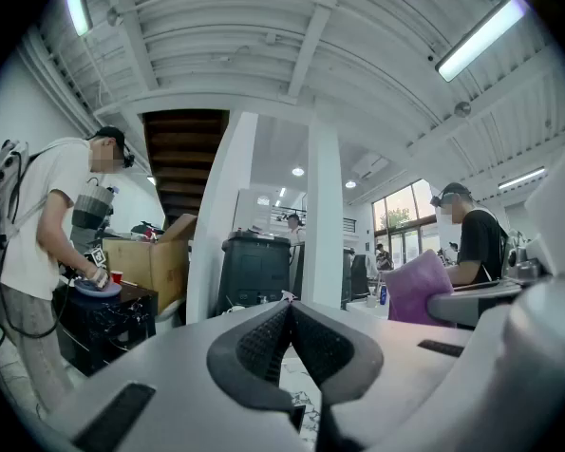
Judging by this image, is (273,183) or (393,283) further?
(273,183)

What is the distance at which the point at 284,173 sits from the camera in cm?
443.9

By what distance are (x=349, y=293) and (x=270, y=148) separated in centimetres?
365.7

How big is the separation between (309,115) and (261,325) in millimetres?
1836

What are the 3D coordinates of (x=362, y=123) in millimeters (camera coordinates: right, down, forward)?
(1015, -1338, 1492)

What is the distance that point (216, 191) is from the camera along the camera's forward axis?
3.639ft

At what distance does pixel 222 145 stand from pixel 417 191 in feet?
22.316

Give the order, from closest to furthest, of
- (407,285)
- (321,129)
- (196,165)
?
(407,285)
(321,129)
(196,165)

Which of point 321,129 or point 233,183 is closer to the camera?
point 321,129

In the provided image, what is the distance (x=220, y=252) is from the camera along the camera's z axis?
1466 mm

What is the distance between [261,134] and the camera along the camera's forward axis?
3.090 m

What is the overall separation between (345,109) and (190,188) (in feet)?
8.233

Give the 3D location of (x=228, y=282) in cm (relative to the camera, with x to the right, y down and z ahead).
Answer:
(-40.1, 41.3, 98.0)

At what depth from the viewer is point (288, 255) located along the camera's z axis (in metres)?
1.203

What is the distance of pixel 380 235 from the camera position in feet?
18.721

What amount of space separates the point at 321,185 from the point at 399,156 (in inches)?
72.35

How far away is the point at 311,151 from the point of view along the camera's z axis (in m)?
1.292

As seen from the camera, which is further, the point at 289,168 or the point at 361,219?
the point at 361,219

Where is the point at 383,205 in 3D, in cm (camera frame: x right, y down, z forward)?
(472.7, -100.4, 588.0)

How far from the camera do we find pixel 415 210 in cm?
445.5

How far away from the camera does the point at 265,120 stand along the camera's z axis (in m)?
2.727

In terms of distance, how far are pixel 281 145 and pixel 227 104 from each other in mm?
2315

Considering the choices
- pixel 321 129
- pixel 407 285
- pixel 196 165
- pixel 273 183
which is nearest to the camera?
pixel 407 285
